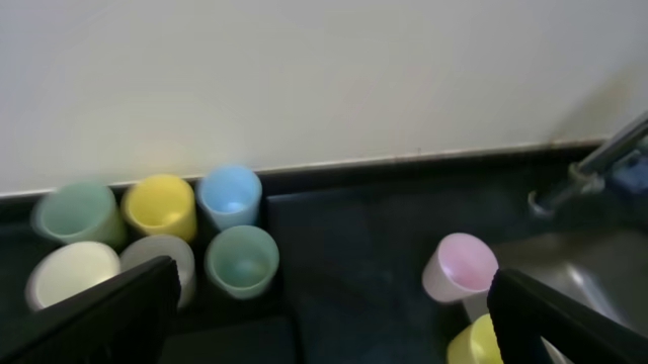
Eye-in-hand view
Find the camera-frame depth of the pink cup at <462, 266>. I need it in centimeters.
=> The camera's distance to the pink cup at <462, 266> comes out to 43.9 centimetres.
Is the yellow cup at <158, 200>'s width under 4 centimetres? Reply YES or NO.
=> NO
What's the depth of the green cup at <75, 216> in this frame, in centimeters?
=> Looking through the camera, the green cup at <75, 216> is about 40.2 centimetres away.
